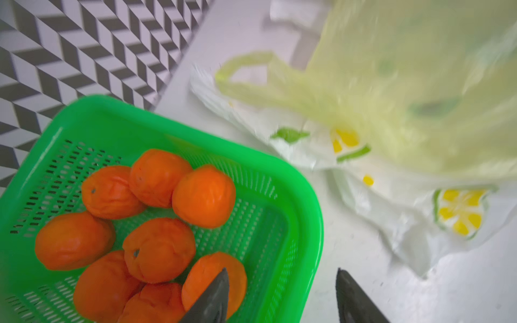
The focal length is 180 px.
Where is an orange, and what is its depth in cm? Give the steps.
Location: (203, 196)
Edges: (180, 181), (230, 214)
Span in the image = √((230 - 180)² + (214 - 181)²) = 60 px
Real span ≈ 6.7 cm
Distance = focal length · real span / span in the image = 180 · 6.7 / 60 = 20.1 cm
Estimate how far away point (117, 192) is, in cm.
22.4
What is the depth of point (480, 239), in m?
0.187
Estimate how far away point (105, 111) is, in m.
0.222
